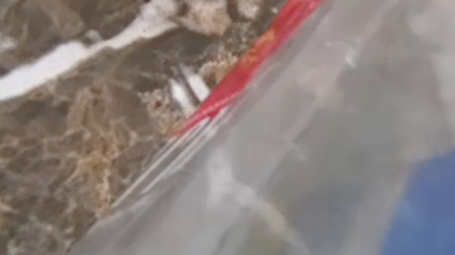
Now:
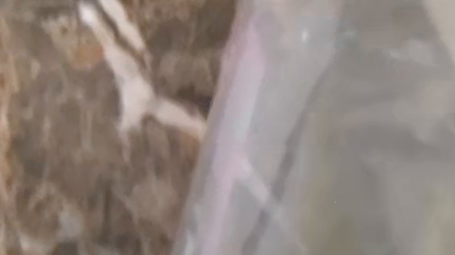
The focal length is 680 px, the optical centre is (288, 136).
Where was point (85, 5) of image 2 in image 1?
[175, 82]
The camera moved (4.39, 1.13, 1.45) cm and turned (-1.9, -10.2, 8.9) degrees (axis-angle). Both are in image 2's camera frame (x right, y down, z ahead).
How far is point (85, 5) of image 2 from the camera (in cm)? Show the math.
Same point in image 1: (175, 82)
Lens distortion: small, but non-square pixels can throw off triangulation
Estimated depth ≈ 14.5 cm
